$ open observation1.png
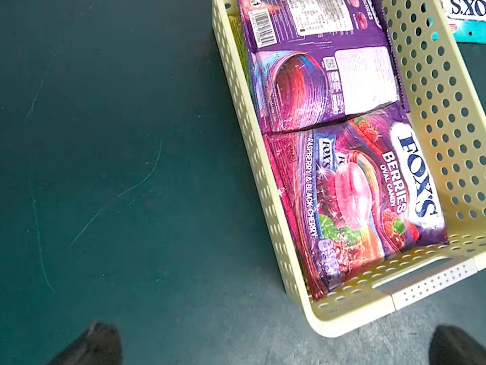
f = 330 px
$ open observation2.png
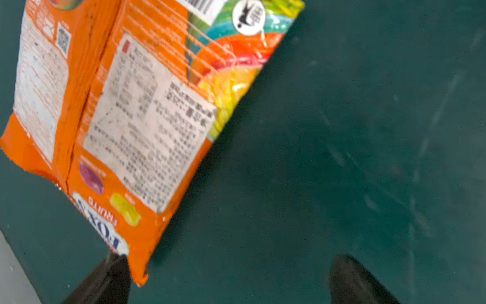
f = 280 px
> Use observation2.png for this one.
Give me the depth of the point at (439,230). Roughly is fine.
The point at (439,230) lies at roughly 10 cm from the camera.
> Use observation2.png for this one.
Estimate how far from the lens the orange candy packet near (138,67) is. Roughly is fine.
The orange candy packet near (138,67) sits 10 cm from the camera.
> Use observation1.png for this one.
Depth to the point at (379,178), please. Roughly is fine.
The range from the camera to the point at (379,178) is 27 cm.
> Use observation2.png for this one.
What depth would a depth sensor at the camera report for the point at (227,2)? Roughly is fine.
The photo places the point at (227,2) at a depth of 9 cm.
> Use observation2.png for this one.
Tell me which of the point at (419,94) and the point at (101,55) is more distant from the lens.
Looking at the point at (419,94) and the point at (101,55), the one further back is the point at (101,55).
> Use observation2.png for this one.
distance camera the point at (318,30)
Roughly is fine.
The photo places the point at (318,30) at a depth of 9 cm.
